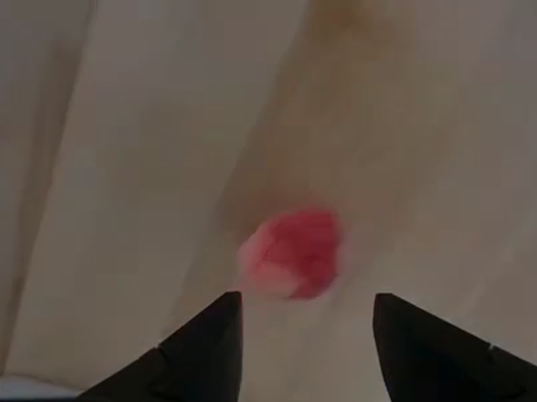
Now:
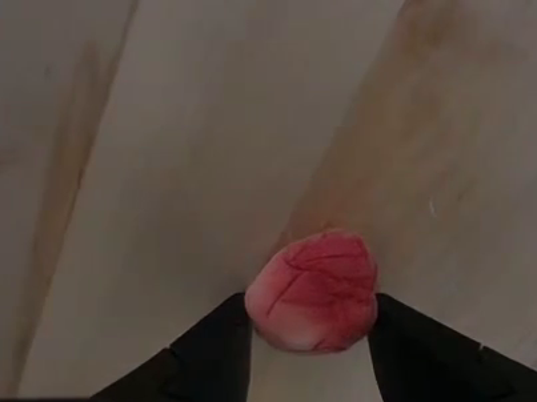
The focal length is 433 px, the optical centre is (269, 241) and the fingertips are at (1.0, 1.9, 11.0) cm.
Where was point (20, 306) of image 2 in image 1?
[13, 250]
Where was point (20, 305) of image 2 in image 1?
[13, 249]
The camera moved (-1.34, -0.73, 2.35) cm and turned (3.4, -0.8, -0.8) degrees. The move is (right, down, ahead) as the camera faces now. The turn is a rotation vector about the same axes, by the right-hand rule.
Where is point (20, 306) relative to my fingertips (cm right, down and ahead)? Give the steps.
Match in image 1: (13, 250)
Lens distortion: small
Corrected for the turn = (13, 250) rotated by (-3.4, 0.8, 0.8) degrees = (20, 272)
Shift in y = 272 - 306 = -34 px
Pixels from centre = 272 - 241 = 31 px
Depth = (focal length × move down - pixels from centre × move ahead) / shift = (433 × (-0.73) - 31 × 2.35) / (-34) = (-316.09 - 72.85) / (-34) = -388.94 / (-34) = 11.4 cm
Right of the camera = (x - centre x) × depth / focal length = (20 - 269) × 11.4 / 433 = -6.6 cm
Down from the camera = (y - centre y) × depth / focal length = (306 - 241) × 11.4 / 433 = 1.7 cm
From the fingertips = (right, down, depth) - fingertips = (-6.6, 1.7, 11.4) - (1.0, 1.9, 11.0) = (-7.6, -0.2, 0.4) cm
Between the fingers? no
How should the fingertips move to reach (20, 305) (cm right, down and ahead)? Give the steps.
Match in image 1: (13, 249)
Lens distortion: small
Corrected for the turn = (13, 249) rotated by (-3.4, 0.8, 0.8) degrees = (20, 271)
Shift in y = 271 - 305 = -34 px
Pixels from centre = 271 - 241 = 30 px
Depth = (focal length × move down - pixels from centre × move ahead) / shift = (433 × (-0.73) - 30 × 2.35) / (-34) = (-316.09 - 70.5) / (-34) = -386.59 / (-34) = 11.4 cm
Right of the camera = (x - centre x) × depth / focal length = (20 - 269) × 11.4 / 433 = -6.6 cm
Down from the camera = (y - centre y) × depth / focal length = (305 - 241) × 11.4 / 433 = 1.7 cm
From the fingertips = (right, down, depth) - fingertips = (-6.6, 1.7, 11.4) - (1.0, 1.9, 11.0) = (-7.6, -0.2, 0.4) cm
Between the fingers? no
